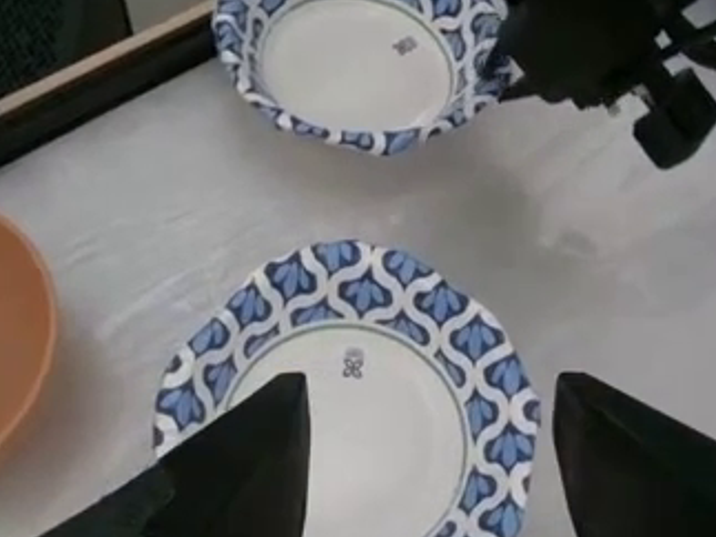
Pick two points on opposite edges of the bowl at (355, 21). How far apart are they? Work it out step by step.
Real size ≈ 19.1 cm
Edge pixels: (216, 4), (509, 74)
Size in the image = √((509 - 216)² + (74 - 4)²) = 301 px
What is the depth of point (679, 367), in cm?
43.4
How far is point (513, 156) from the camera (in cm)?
48.4
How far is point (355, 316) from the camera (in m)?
0.402
